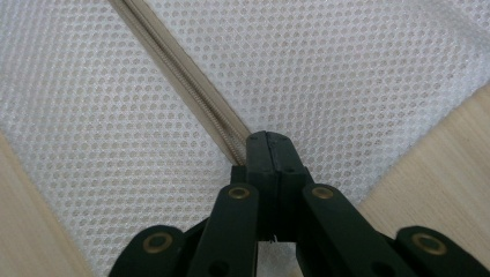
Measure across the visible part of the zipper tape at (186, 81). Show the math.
True size ~ 1.4 cm
Edges: (172, 85), (197, 66)
Apparent size = sqrt((197 - 172)**2 + (85 - 66)**2) = 31 px
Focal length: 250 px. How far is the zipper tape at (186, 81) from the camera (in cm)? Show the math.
Distance = focal length * true size / apparent size = 250 * 1.4 / 31 = 11.3 cm
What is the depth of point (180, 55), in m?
0.116
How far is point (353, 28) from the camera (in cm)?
11.8
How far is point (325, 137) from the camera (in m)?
0.112
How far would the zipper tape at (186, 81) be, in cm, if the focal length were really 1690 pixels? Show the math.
Distance = focal length * true size / apparent size = 1690 * 1.4 / 31 = 76.3 cm
